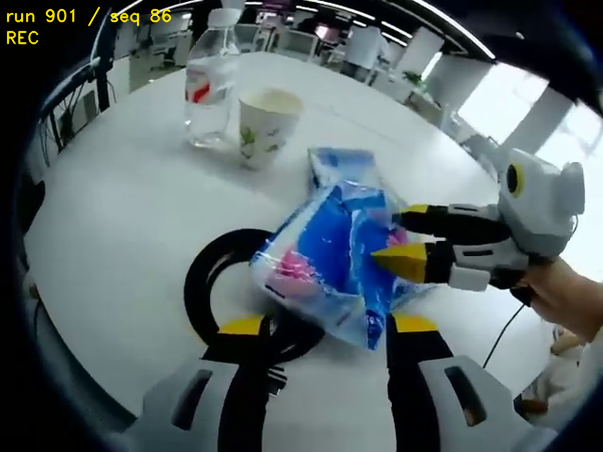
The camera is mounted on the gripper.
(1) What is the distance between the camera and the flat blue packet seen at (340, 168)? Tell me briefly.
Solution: About 9.7 in.
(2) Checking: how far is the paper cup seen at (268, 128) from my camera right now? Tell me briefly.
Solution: Looks like 6.6 in.
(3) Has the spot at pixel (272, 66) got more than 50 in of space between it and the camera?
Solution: No
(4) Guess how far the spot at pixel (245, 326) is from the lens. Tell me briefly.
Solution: About 3.6 in from the camera.
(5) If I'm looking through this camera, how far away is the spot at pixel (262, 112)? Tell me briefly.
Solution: 5.9 in, roughly.
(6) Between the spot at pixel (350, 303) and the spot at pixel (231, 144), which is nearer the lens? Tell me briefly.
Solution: Closer: the spot at pixel (350, 303)
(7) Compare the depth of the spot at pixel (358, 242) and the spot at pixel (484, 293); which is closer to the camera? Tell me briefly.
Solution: Going with the spot at pixel (358, 242).
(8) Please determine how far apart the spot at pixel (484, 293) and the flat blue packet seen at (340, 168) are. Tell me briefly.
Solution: Approximately 12.7 in.
